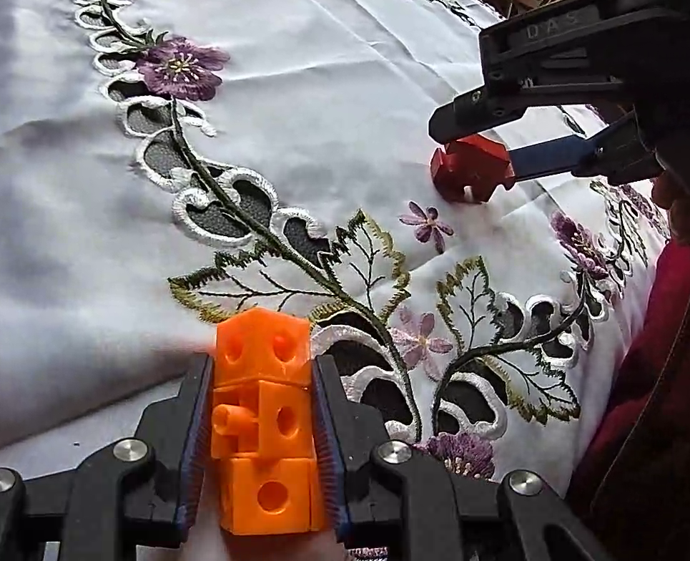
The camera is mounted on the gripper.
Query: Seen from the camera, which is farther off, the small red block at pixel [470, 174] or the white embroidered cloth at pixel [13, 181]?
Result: the small red block
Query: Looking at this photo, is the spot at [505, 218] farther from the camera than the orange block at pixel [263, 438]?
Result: yes
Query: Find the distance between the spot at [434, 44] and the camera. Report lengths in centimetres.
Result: 35.7cm
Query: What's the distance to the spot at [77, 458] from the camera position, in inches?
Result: 3.7in
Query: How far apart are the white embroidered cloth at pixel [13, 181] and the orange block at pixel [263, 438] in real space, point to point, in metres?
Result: 0.126m
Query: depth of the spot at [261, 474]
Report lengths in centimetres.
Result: 9.7cm
